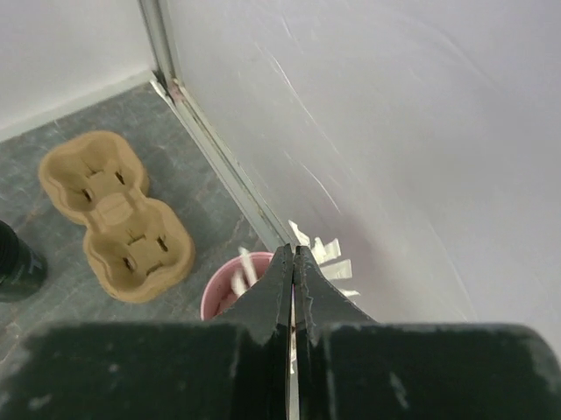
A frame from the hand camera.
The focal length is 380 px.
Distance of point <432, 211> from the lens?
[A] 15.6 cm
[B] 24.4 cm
B
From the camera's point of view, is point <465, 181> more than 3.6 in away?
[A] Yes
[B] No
A
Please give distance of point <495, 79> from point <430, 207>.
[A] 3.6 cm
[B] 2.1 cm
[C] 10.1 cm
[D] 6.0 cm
C
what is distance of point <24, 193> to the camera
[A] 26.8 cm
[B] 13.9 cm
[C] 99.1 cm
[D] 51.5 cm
D
